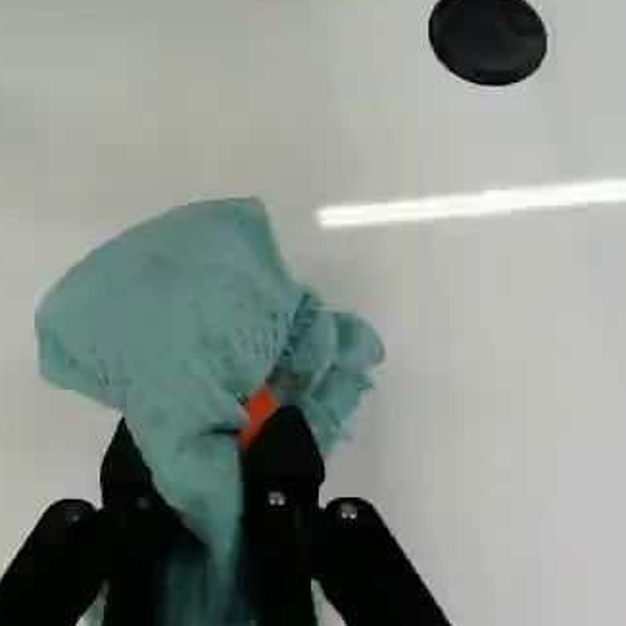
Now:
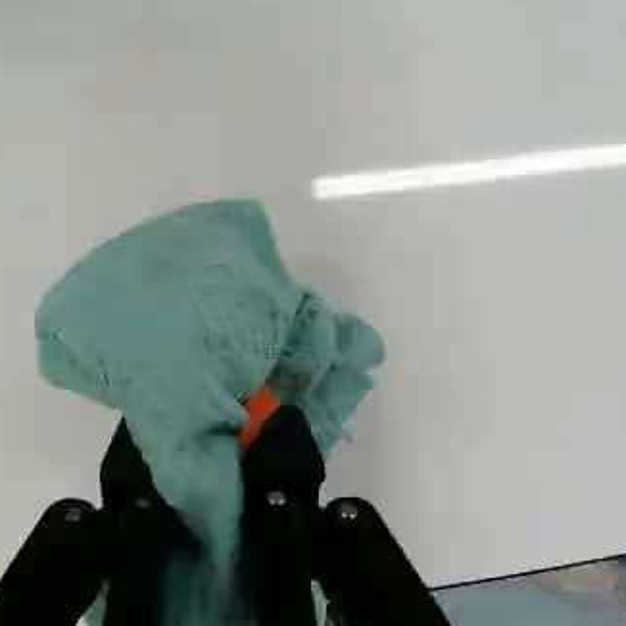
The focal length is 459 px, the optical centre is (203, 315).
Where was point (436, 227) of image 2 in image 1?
[472, 417]
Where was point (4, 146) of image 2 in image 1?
[13, 317]
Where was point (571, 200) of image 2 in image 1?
[613, 387]
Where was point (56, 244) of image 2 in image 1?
[67, 431]
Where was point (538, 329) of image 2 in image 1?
[579, 534]
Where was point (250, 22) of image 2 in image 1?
[274, 181]
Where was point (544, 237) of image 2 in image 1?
[585, 429]
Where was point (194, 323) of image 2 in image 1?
moved
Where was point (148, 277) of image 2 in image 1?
moved
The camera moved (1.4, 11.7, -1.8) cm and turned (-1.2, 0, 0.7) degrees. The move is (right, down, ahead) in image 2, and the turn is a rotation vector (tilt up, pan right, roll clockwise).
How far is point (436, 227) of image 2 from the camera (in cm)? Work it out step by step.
Match in image 1: (472, 417)
Lens distortion: small
With the camera's turn undone = (472, 417) rotated by (1.2, 0, -0.7) degrees = (472, 404)
Disparity in y = 404 - 227 = 177 px
Pixels from centre = 404 - 315 = 89 px
Depth = (focal length · move down - pixels from centre · move ahead) / disparity = (459 · 11.7 - 89 · (-1.8)) / 177 = (5370.3 - (-160.2)) / 177 = 5530.5 / 177 = 31.2 cm
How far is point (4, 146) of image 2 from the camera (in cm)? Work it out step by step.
Match in image 1: (13, 317)
Lens distortion: small
With the camera's turn undone = (13, 317) rotated by (1.2, 0, -0.7) degrees = (13, 310)
Disparity in y = 310 - 146 = 164 px
Pixels from centre = 310 - 315 = -5 px
Depth = (focal length · move down - pixels from centre · move ahead) / disparity = (459 · 11.7 - (-5) · (-1.8)) / 164 = (5370.3 - 9) / 164 = 5361.3 / 164 = 32.7 cm
